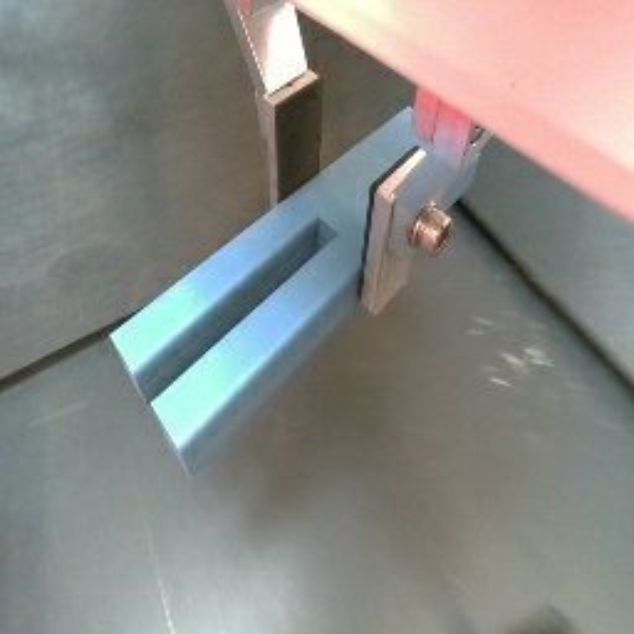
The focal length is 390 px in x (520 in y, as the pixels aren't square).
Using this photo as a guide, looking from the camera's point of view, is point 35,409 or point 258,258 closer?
point 258,258

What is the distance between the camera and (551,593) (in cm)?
17.3

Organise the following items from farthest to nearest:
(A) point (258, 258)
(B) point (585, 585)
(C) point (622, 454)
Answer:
(C) point (622, 454) > (B) point (585, 585) > (A) point (258, 258)

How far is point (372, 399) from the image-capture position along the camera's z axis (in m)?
0.22

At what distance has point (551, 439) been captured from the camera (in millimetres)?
207

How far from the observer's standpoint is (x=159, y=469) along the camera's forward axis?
0.656 ft

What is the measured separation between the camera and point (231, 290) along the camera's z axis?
124mm

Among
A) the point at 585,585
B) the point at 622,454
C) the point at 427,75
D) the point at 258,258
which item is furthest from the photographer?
the point at 622,454

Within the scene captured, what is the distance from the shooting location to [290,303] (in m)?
0.12

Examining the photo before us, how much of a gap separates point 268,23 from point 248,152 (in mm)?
136

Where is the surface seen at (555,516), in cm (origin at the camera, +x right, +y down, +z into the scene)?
(12.1, 7.2, 18.8)

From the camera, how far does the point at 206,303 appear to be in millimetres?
119

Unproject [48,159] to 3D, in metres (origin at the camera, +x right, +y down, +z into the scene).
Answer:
(-0.145, -0.066, 0.212)

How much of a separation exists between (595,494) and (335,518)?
0.432ft

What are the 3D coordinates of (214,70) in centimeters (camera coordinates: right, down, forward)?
(-5.9, -11.6, 23.8)

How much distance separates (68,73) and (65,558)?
0.19 metres

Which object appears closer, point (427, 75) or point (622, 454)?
point (427, 75)

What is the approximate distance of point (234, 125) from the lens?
24.6cm

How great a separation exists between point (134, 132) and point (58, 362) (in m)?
0.11

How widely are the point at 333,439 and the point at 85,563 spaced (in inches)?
4.96

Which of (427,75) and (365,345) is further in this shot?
(365,345)

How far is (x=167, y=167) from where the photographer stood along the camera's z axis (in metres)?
0.23
